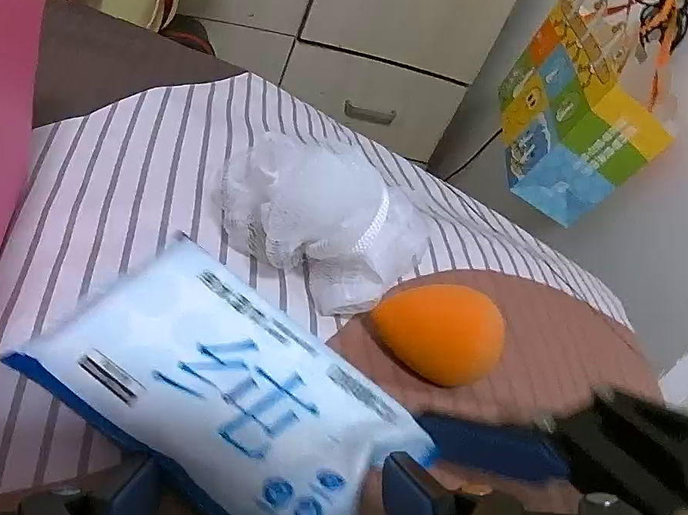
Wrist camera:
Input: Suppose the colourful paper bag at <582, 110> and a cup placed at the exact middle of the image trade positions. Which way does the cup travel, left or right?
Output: Right
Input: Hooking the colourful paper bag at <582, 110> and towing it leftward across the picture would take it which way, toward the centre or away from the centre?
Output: Toward the centre
